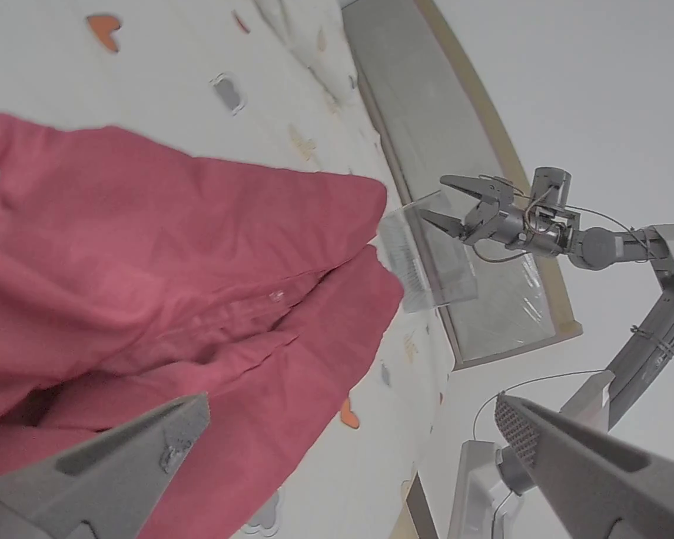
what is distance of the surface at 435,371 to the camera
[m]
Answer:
0.686 m
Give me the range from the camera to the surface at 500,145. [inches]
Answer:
34.5 in
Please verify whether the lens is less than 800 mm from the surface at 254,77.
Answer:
yes
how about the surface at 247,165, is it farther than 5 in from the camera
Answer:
yes
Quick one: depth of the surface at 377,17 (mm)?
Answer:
1000 mm
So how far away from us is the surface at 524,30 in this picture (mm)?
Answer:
891 mm
